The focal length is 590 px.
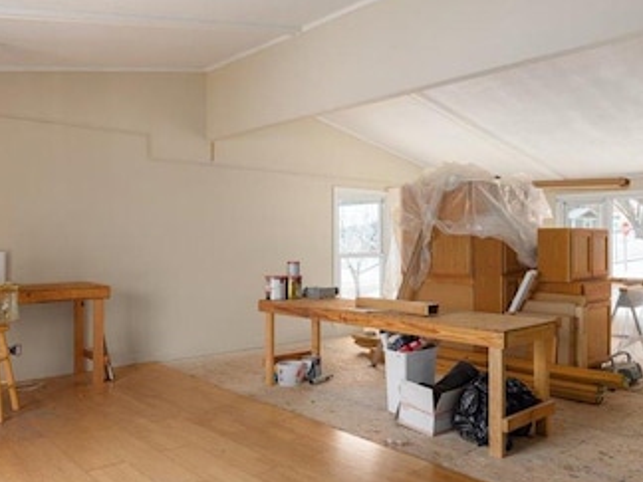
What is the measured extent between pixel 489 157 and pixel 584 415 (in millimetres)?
3983

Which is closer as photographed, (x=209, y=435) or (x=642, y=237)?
(x=209, y=435)

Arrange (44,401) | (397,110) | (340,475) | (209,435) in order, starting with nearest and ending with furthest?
(340,475), (209,435), (44,401), (397,110)

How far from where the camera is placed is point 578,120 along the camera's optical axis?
214 inches

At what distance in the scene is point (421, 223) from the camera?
491cm

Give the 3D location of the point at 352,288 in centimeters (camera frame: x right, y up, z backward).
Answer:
(41, -59, -733)

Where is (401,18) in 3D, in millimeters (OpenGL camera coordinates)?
(505, 1352, -3590)

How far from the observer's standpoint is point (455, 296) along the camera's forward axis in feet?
15.6

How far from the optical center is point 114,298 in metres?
5.60

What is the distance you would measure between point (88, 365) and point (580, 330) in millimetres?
4123

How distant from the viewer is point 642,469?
2728mm

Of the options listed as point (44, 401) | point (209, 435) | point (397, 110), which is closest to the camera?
point (209, 435)

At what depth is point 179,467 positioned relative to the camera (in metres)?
3.07

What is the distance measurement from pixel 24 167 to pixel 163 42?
5.29 feet

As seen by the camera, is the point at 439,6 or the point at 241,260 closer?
the point at 439,6

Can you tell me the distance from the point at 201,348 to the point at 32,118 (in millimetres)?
2498

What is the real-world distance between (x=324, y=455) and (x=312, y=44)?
2.85 metres

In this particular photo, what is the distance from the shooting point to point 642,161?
617 cm

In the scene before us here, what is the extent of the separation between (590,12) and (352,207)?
190 inches

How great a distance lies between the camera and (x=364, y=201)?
7407mm

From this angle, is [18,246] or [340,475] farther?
[18,246]

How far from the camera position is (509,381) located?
3426 millimetres

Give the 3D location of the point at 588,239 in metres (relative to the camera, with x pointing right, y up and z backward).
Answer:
(2.19, 0.02, -4.58)
